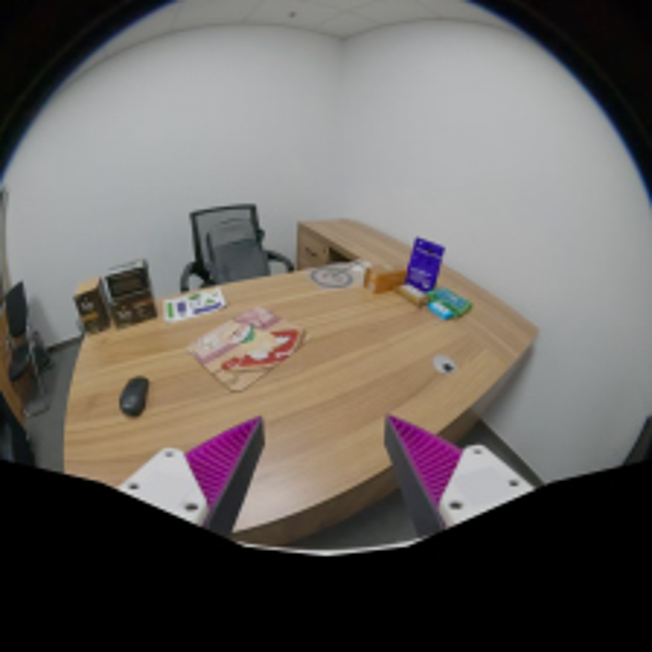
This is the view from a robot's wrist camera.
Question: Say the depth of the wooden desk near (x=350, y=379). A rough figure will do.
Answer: About 54 cm.

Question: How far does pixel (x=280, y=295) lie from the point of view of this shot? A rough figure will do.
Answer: About 80 cm.

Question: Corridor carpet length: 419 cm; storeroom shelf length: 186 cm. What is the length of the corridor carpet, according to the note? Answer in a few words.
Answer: 419 cm

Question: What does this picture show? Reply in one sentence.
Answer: It shows a wide-angle view of a wood-topped desk in a white-walled room, with a black mouse, boxes, printed sheets and an office chair behind it, seen from above a gripper.

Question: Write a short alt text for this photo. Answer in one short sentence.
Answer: A two-jawed gripper faces an office desk with a few small items on it.

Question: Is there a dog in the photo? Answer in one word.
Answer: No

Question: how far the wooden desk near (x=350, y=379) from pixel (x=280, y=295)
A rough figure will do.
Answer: About 38 cm.

